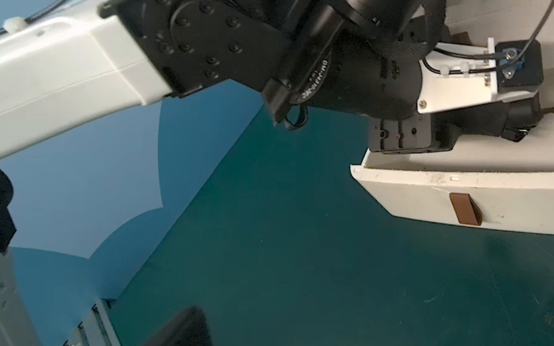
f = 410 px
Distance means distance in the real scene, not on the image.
The vector from the spot at pixel 498,179 to the spot at pixel 324,302 has a length of two hundred fifty-four millimetres.
The vector from the spot at pixel 413,276 to the spot at pixel 228,258 has a length of three hundred thirty-three millimetres.
The vector from the spot at pixel 111,82 to the spot at pixel 164,141 has a length of six hundred eighteen millimetres.
Measured from the camera, the farther of the spot at pixel 498,179 and the spot at pixel 111,82 is the spot at pixel 498,179.
Looking at the spot at pixel 413,276 and the spot at pixel 324,302, the one further back is the spot at pixel 324,302.
Judging by eye, the spot at pixel 164,141 is eight hundred sixty millimetres from the camera.
The estimated depth of the spot at pixel 228,258 from the camera is six hundred eighty-one millimetres.
The depth at the spot at pixel 168,143 is eight hundred sixty-three millimetres.
